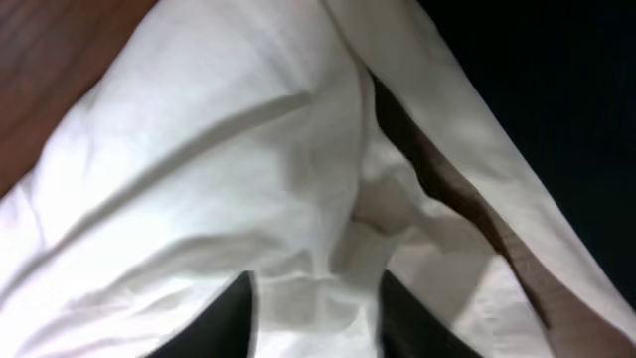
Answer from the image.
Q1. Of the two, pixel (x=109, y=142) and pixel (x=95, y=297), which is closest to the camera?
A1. pixel (x=109, y=142)

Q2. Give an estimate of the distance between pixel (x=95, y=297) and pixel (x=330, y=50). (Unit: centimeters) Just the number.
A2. 20.0

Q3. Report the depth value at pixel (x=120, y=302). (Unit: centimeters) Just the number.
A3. 18.8

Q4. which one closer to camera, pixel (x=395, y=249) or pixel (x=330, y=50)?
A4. pixel (x=330, y=50)

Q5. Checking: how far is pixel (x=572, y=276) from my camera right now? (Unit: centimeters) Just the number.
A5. 11.6

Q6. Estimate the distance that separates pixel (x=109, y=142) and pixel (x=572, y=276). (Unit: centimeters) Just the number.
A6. 19.7

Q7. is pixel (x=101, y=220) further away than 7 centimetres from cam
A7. Yep

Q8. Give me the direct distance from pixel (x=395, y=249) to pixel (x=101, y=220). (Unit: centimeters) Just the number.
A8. 14.9

